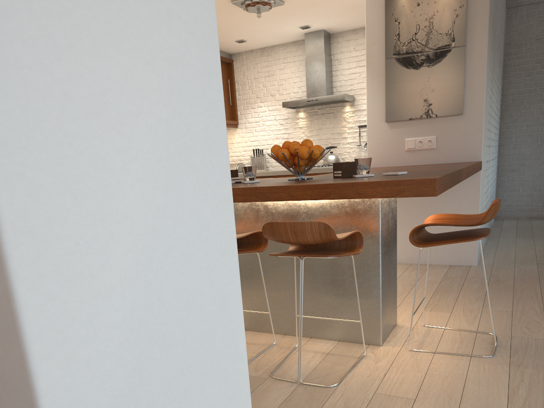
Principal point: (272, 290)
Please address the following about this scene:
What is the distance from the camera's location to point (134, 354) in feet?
2.12

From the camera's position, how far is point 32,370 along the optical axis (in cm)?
51

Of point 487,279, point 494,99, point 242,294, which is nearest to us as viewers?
point 242,294

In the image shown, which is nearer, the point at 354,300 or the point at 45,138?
the point at 45,138

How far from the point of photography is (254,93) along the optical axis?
764 centimetres

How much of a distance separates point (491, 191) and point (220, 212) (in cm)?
573

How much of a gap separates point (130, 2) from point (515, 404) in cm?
195

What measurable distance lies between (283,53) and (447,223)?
5.93 m

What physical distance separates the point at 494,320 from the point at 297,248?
1352 mm

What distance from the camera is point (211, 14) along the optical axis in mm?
756

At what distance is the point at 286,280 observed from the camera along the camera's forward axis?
8.99ft

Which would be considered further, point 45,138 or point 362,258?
point 362,258

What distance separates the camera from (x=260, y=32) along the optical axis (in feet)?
21.4

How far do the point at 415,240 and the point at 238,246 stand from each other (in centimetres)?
95

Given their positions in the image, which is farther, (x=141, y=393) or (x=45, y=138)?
(x=141, y=393)

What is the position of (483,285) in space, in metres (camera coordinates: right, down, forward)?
(1.64, -0.04, 3.59)

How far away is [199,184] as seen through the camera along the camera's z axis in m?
0.76

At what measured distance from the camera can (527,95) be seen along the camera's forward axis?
644 cm

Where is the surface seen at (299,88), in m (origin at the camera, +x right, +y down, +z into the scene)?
(0.44, -3.16, 7.27)

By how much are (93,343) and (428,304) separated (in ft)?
9.68

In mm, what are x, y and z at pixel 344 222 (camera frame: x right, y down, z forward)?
(388, -361, 2481)

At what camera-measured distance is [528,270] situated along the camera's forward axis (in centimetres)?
393

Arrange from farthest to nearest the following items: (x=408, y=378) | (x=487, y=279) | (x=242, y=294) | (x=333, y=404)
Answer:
(x=487, y=279)
(x=242, y=294)
(x=408, y=378)
(x=333, y=404)
